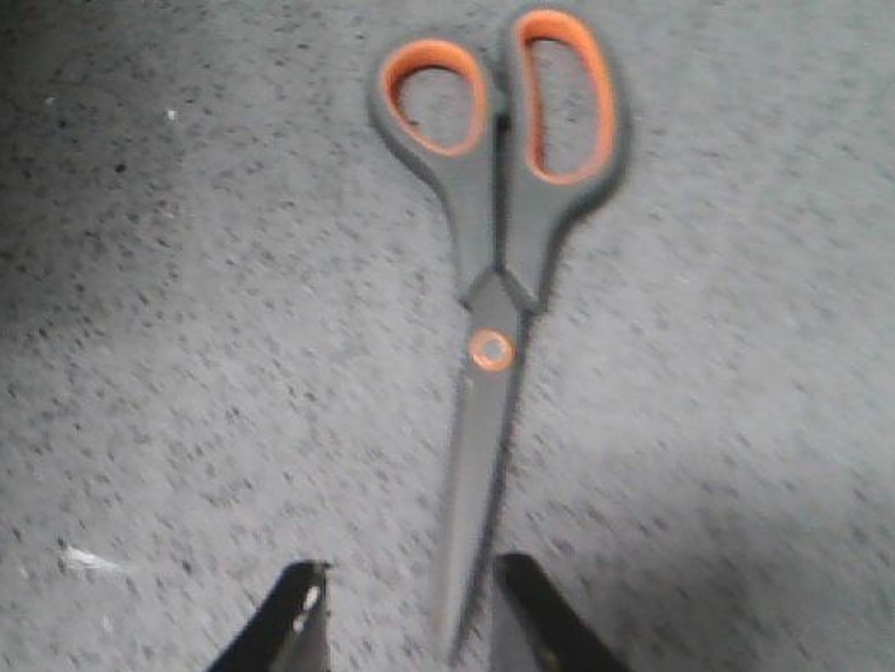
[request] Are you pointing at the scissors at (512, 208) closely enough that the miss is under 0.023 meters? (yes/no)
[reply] No
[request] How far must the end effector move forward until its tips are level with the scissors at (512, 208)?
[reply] The scissors at (512, 208) is 0.15 meters ahead.
